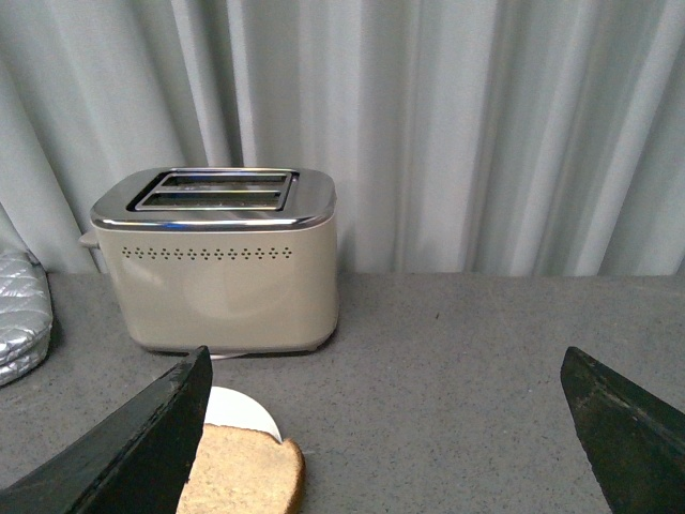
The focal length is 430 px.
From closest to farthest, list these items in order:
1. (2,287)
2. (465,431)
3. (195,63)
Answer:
(465,431), (195,63), (2,287)

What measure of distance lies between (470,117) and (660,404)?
523 millimetres

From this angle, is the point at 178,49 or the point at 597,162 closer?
the point at 178,49

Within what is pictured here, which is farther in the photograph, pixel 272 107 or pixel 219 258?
pixel 272 107

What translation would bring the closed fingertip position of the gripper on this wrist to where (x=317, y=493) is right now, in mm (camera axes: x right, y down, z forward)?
(-30, 174, 260)

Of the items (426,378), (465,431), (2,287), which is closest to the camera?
(465,431)

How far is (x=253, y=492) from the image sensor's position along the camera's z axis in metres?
0.330

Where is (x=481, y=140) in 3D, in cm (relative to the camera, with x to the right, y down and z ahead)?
(18.4, -16.2, 56.8)

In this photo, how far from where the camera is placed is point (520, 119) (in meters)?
0.584

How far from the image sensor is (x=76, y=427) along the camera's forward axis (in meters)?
0.420

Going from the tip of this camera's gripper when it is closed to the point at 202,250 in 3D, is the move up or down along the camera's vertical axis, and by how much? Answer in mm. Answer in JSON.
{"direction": "up", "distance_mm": 35}

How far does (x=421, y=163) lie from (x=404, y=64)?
0.444 feet

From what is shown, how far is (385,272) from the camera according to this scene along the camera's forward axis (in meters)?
0.707

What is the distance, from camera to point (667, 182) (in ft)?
1.972

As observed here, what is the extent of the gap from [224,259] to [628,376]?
0.457m

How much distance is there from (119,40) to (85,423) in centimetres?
43.0

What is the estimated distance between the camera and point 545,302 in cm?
59.4

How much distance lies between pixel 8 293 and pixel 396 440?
1.748ft

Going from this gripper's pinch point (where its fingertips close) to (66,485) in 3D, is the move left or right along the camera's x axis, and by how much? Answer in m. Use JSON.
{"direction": "left", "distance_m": 0.047}

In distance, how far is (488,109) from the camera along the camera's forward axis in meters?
0.553

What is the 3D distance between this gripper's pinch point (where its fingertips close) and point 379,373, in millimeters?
394

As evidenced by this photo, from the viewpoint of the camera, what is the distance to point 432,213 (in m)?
0.644

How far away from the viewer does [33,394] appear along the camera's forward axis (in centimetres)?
45.7

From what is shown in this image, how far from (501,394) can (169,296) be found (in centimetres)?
36.6

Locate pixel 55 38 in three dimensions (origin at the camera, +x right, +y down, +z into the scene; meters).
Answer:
(-0.350, -0.273, 0.513)

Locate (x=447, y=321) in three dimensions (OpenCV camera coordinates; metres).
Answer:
(0.137, 0.078, 0.557)

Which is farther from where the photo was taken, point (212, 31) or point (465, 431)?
point (212, 31)
